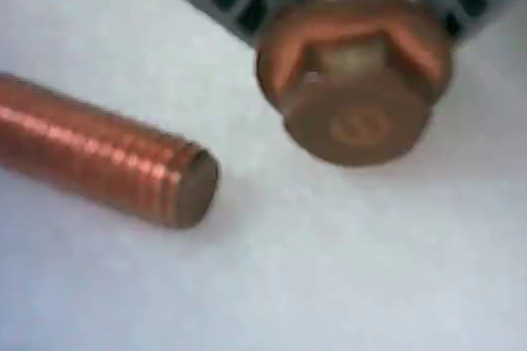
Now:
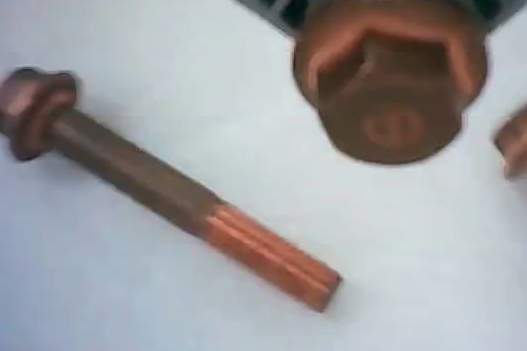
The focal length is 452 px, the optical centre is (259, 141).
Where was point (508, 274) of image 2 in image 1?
out of view
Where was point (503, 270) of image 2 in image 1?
out of view
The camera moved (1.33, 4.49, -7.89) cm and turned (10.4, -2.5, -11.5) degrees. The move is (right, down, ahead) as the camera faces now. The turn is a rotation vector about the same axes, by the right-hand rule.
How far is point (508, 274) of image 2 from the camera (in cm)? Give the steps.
In image 1: out of view, so can't triangulate
Depth by eye ≈ 22.5 cm
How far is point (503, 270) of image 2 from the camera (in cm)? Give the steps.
In image 1: out of view, so can't triangulate
Depth by eye ≈ 22.5 cm
